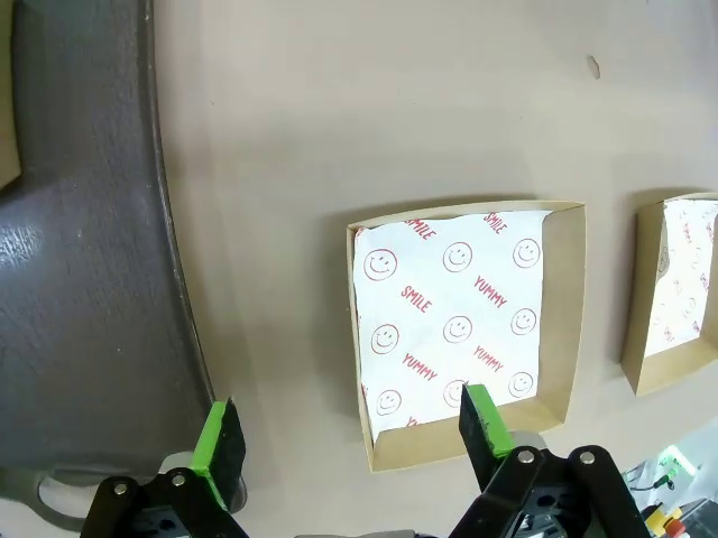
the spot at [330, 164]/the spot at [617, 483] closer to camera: the spot at [617, 483]
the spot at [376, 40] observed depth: 18.7 cm
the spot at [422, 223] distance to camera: 21.3 cm
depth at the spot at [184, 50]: 17.4 cm
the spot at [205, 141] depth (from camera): 18.9 cm
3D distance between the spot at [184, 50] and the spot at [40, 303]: 16.6 cm
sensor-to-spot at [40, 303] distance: 18.9 cm
